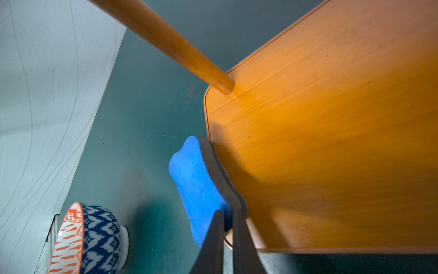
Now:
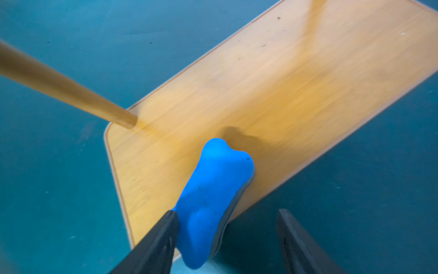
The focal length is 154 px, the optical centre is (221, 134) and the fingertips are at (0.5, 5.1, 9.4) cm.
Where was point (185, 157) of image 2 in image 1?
[285, 142]
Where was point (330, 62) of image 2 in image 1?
out of view
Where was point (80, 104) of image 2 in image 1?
[187, 64]
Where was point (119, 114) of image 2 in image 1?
[219, 78]
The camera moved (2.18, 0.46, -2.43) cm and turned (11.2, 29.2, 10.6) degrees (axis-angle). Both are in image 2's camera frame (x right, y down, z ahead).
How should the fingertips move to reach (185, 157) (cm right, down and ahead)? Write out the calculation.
In image 1: (285, 142)
Lens distortion: small
With the camera's turn undone = (285, 142) rotated by (-11.2, -29.2, -10.6) degrees = (207, 167)
Shift in x = 207 − 185 = 22 px
Pixels from centre = 207 − 221 = -14 px
Depth = (focal length × move right − pixels from centre × move ahead) ÷ shift = (154 × 2.18 − (-14) × (-2.43)) ÷ 22 = (335.72 − 34.02) ÷ 22 = 301.7 ÷ 22 = 13.7 cm
Right of the camera = (x − centre x) × depth ÷ focal length = (185 − 221) × 13.7 ÷ 154 = -3.2 cm
Down from the camera = (y − centre y) × depth ÷ focal length = (157 − 134) × 13.7 ÷ 154 = 2.0 cm
Offset = (right, down, depth) − fingertips = (-3.2, 2.0, 13.7) − (0.5, 5.1, 9.4) = (-3.7, -3.1, 4.3) cm
Would closing now pinch that exact spot? no
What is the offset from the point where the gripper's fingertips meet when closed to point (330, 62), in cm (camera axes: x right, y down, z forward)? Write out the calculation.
In image 1: out of view, so can't triangulate
Estimated depth ≈ 13.8 cm
Right of the camera ≈ 9.8 cm
Down from the camera ≈ -6.0 cm
Offset = (right, down, depth) − fingertips = (9.8, -6.0, 13.8) − (0.5, 5.1, 9.4) = (9.3, -11.1, 4.4) cm
Would closing now pinch that exact spot? no
